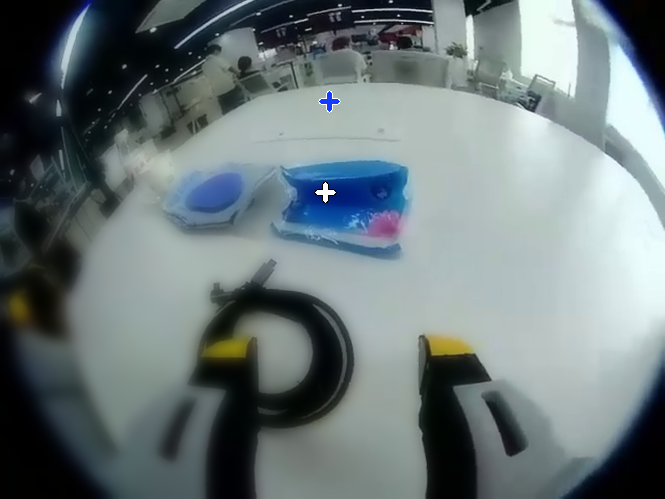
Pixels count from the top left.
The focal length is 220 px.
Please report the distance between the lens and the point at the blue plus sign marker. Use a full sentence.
Along the camera's viewing axis, the point at the blue plus sign marker is 548 mm out.
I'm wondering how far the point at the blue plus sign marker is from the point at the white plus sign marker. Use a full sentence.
Going straight from the point at the white plus sign marker to the point at the blue plus sign marker covers 504 mm.
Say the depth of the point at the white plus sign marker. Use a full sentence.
The camera sees the point at the white plus sign marker at a depth of 210 mm.
